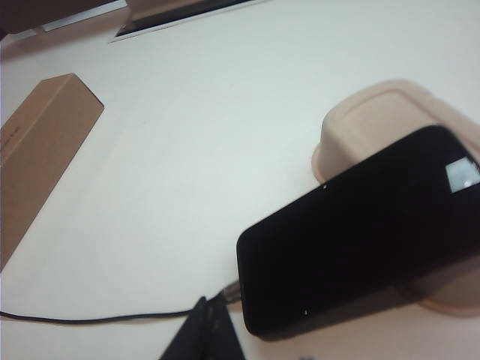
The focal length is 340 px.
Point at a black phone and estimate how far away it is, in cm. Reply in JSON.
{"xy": [397, 217], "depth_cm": 19.0}
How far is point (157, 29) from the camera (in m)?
0.638
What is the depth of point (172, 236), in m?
0.319
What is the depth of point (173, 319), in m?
0.267
